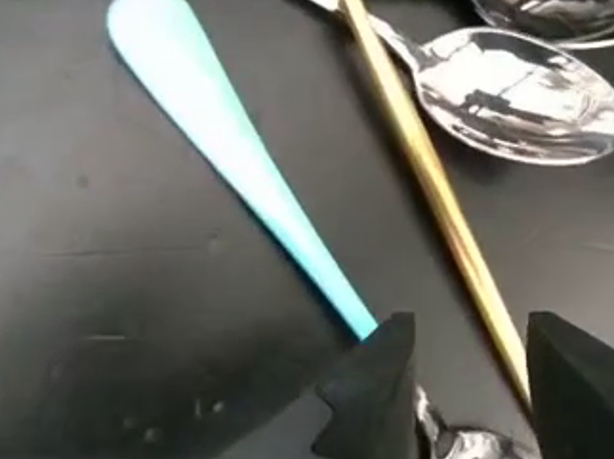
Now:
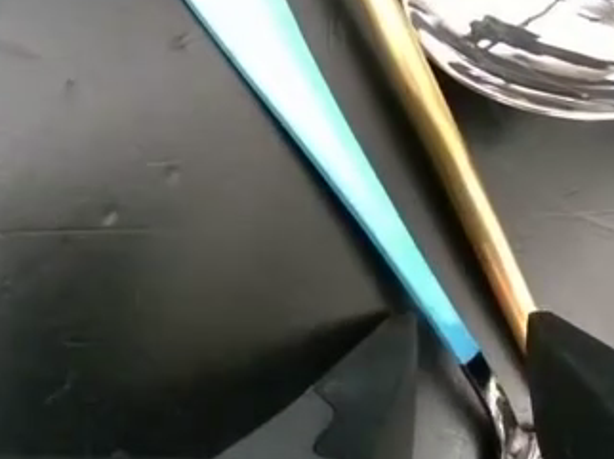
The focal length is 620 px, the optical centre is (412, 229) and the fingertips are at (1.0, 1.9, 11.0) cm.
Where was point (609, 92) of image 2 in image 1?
[568, 142]
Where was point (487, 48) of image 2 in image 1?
[475, 113]
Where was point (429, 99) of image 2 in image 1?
[422, 151]
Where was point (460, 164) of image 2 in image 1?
[446, 199]
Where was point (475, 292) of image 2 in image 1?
[462, 304]
